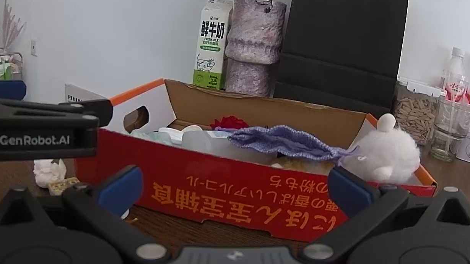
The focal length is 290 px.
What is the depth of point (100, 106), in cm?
16.9
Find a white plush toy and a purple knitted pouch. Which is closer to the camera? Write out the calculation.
White plush toy: at (385, 149), depth ≈ 18.9 cm
Purple knitted pouch: at (281, 137), depth ≈ 22.0 cm
Depths: 18.9 < 22.0
Answer: white plush toy
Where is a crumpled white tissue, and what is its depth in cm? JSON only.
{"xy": [49, 168], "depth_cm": 22.8}
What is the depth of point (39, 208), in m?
0.063
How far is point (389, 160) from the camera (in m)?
0.184
